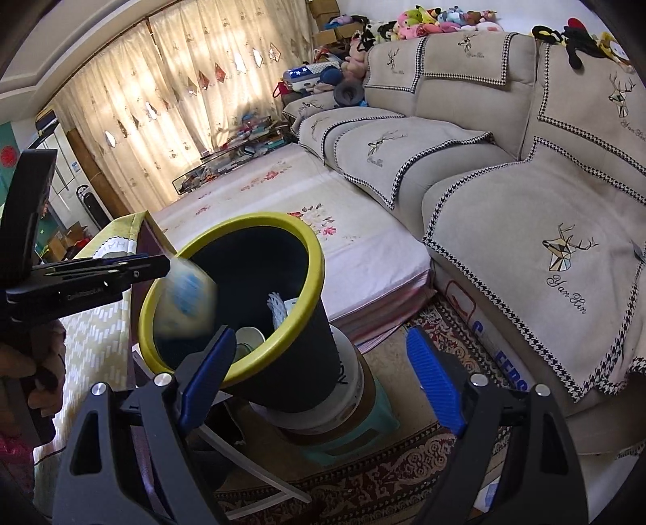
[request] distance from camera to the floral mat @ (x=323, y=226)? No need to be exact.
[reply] I'd estimate 1068 mm.
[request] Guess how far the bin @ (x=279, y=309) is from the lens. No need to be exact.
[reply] The camera is 361 mm from the bin @ (x=279, y=309).
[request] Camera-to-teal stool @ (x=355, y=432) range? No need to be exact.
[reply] Close to 405 mm.
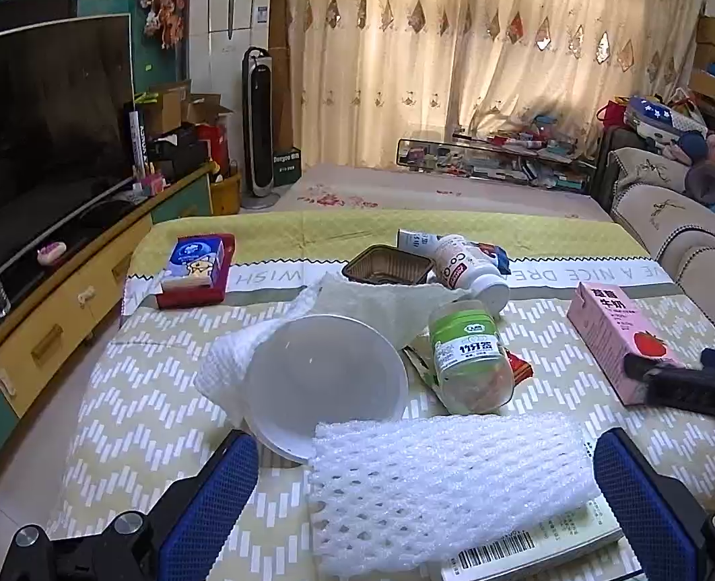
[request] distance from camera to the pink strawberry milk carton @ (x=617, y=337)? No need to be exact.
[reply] I'd estimate 275 mm.
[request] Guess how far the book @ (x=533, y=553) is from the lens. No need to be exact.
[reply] The camera is 153 mm from the book @ (x=533, y=553).
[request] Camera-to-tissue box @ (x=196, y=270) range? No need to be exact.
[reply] Close to 368 mm.
